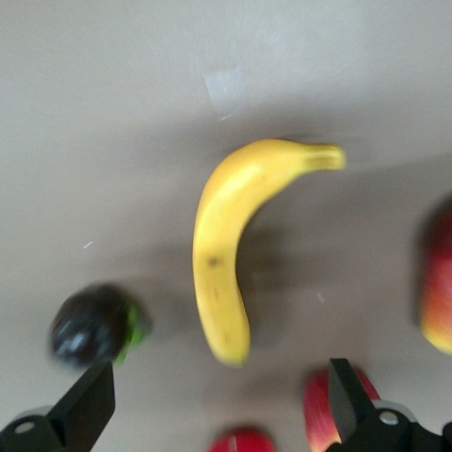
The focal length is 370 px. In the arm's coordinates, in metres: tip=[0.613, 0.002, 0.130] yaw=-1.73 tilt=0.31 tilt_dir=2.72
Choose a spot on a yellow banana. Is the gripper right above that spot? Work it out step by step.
Yellow banana: at (226, 255)
Spot straight below the gripper: (246, 245)
Error right in the image ≈ -0.010 m
Error up in the image ≈ 0.008 m, after correcting for the viewing angle (in raw pixels, the point is below the landing spot)
Image right, in the arm's axes = (cos(yaw), sin(yaw)) = (cos(-1.73), sin(-1.73)) = (-0.159, -0.987)
Image up, in the arm's axes = (-sin(yaw), cos(yaw)) = (0.987, -0.159)
Move = error right × image right + error up × image up = -0.010 × (-0.159, -0.987) + 0.008 × (0.987, -0.159) = (0.009, 0.009) m
New position = tip + move = (0.613, 0.002) + (0.009, 0.009) = (0.622, 0.011) m
Length of the move = √(0.009² + 0.009²) = 0.013 m
Lined up (within 0.02 m)? 0.013 < 0.02, so yes
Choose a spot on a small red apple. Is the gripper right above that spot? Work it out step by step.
Small red apple: at (318, 414)
Spot straight below the gripper: (246, 245)
Error right in the image ≈ 0.057 m
Error up in the image ≈ -0.122 m
Image right, in the arm's axes = (cos(yaw), sin(yaw)) = (cos(-1.73), sin(-1.73)) = (-0.159, -0.987)
Image up, in the arm's axes = (-sin(yaw), cos(yaw)) = (0.987, -0.159)
Move = error right × image right + error up × image up = 0.057 × (-0.159, -0.987) + (-0.122) × (0.987, -0.159) = (-0.129, -0.037) m
New position = tip + move = (0.613, 0.002) + (-0.129, -0.037) = (0.484, -0.035) m
Length of the move = √((-0.129)² + (-0.037)²) = 0.134 m
Lined up (within 0.02 m)? 0.134 ≥ 0.02, so no
